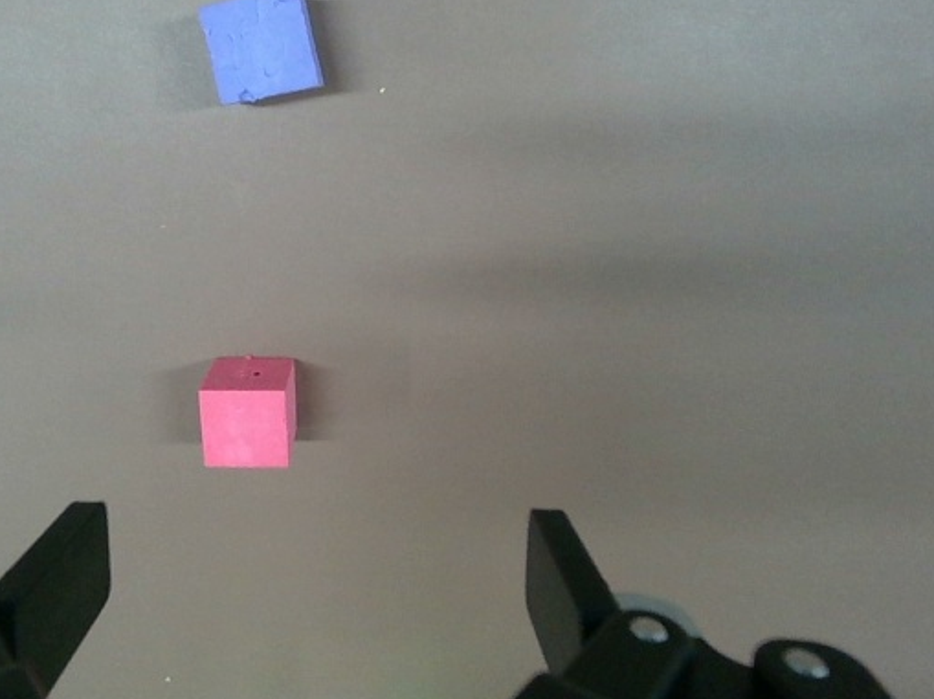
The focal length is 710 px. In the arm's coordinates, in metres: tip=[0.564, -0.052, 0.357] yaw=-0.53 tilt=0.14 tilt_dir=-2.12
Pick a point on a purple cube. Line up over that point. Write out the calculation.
Purple cube: pixel (257, 33)
Where the gripper would land: (350, 252)
Gap right in the picture ≈ -0.050 m
Gap up in the picture ≈ 0.147 m
Picture right, in the arm's axes = (cos(yaw), sin(yaw)) = (cos(-0.53), sin(-0.53)) = (0.863, -0.506)
Picture up, in the arm's axes = (-sin(yaw), cos(yaw)) = (0.506, 0.863)
Move = gap right × picture right + gap up × picture up = -0.050 × (0.863, -0.506) + 0.147 × (0.506, 0.863) = (0.031, 0.152) m
Target = tip + move = (0.564, -0.052) + (0.031, 0.152) = (0.595, 0.100) m
Distance to move = √(0.031² + 0.152²) = 0.155 m
Already lined up (within 0.02 m)? 0.155 ≥ 0.02, so no
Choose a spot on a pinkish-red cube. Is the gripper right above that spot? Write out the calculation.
Pinkish-red cube: pixel (250, 391)
Where the gripper would land: (350, 252)
Gap right in the picture ≈ -0.069 m
Gap up in the picture ≈ -0.084 m
Picture right, in the arm's axes = (cos(yaw), sin(yaw)) = (cos(-0.53), sin(-0.53)) = (0.863, -0.506)
Picture up, in the arm's axes = (-sin(yaw), cos(yaw)) = (0.506, 0.863)
Move = gap right × picture right + gap up × picture up = -0.069 × (0.863, -0.506) + (-0.084) × (0.506, 0.863) = (-0.102, -0.038) m
Target = tip + move = (0.564, -0.052) + (-0.102, -0.038) = (0.462, -0.090) m
Distance to move = √((-0.102)² + (-0.038)²) = 0.109 m
Lined up (within 0.02 m)? 0.109 ≥ 0.02, so no
